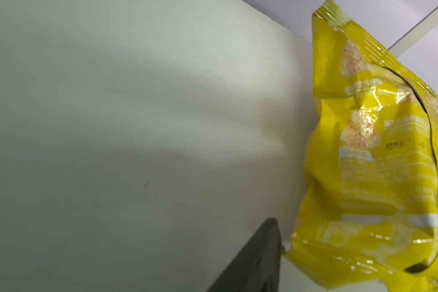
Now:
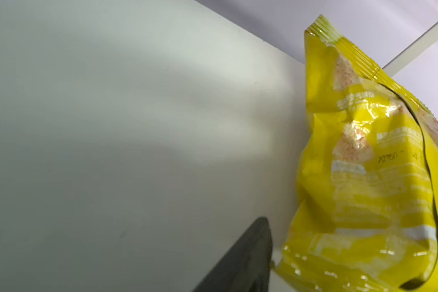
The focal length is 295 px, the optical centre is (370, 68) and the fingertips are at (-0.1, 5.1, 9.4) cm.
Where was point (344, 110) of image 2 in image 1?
[352, 96]
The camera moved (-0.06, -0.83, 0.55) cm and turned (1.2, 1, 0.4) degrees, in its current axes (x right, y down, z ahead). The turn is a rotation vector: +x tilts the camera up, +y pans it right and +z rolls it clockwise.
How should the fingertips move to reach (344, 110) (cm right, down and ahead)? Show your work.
Same point in image 1: (352, 96)
Lens distortion: small, but non-square pixels can throw off triangulation
Depth ≈ 13.6 cm
Right of the camera = (x − centre x) × depth / focal length = (344 − 370) × 13.6 / 295 = -1.2 cm
Down from the camera = (y − centre y) × depth / focal length = (110 − 68) × 13.6 / 295 = 1.9 cm
From the fingertips = (right, down, depth) − fingertips = (-1.2, 1.9, 13.6) − (-0.1, 5.1, 9.4) = (-1.1, -3.2, 4.2) cm
Is that point where the fingertips would close? no
